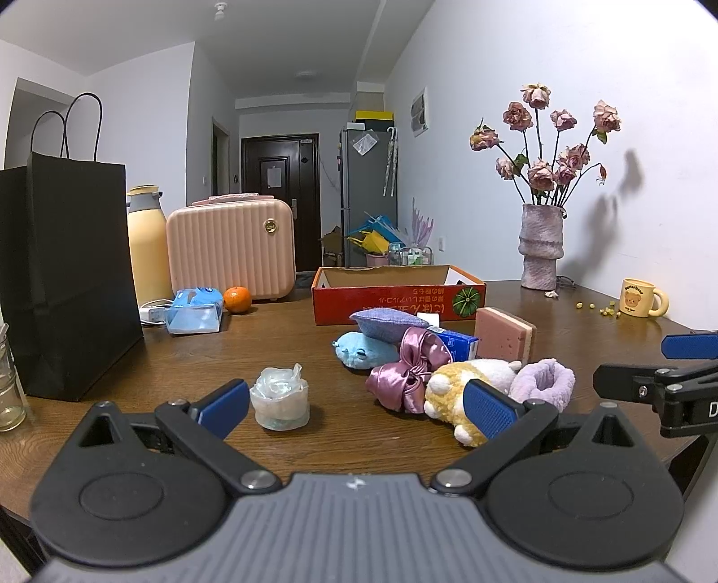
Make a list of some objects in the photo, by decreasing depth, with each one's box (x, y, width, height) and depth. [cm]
1. pink ceramic vase: [519, 204, 45, 87]; 80.6 cm
2. pink suitcase: [167, 199, 129, 100]; 72.8 cm
3. orange fruit: [223, 287, 29, 27]; 67.9 cm
4. red cardboard box: [312, 265, 174, 60]; 60.8 cm
5. yellow mug: [619, 278, 50, 40]; 58.9 cm
6. blue tissue pack: [165, 287, 58, 48]; 56.2 cm
7. blue plush toy: [333, 332, 66, 38]; 42.2 cm
8. blue tissue pack: [428, 326, 51, 36]; 39.6 cm
9. purple satin bow: [366, 327, 86, 86]; 32.4 cm
10. purple fluffy scrunchie: [508, 359, 68, 53]; 30.6 cm
11. yellow plush toy: [424, 359, 97, 88]; 30.2 cm

